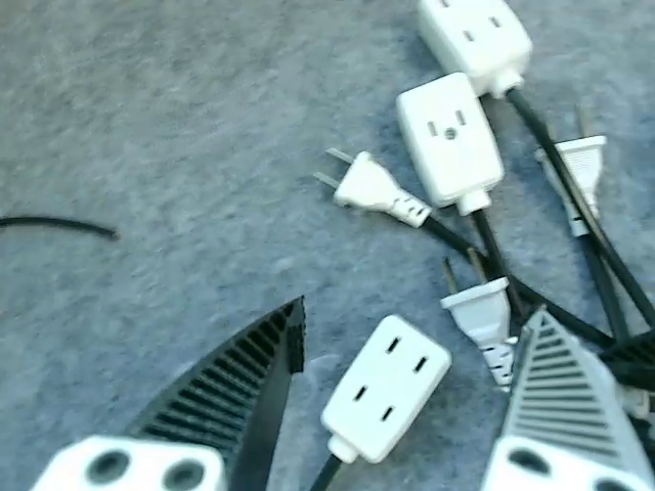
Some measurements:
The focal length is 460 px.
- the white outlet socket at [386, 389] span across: 0.03 meters
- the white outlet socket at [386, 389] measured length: 0.06 meters
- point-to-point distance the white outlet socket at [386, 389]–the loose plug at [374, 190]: 0.08 meters
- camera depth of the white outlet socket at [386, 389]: 0.17 meters
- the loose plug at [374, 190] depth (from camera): 0.20 meters
